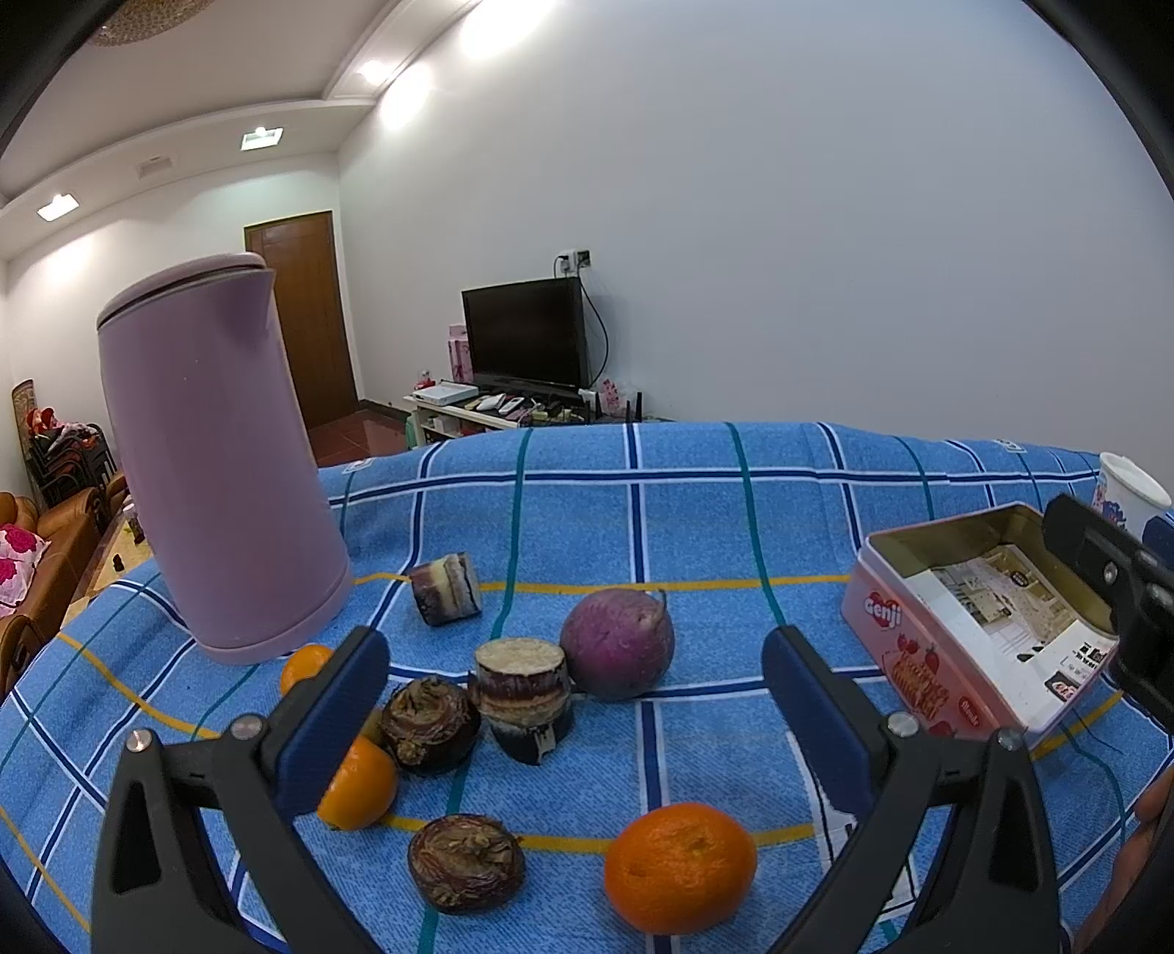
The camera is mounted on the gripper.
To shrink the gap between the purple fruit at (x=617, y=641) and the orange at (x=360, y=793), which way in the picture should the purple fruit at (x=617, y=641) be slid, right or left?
left
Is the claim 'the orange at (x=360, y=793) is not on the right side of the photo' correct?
yes
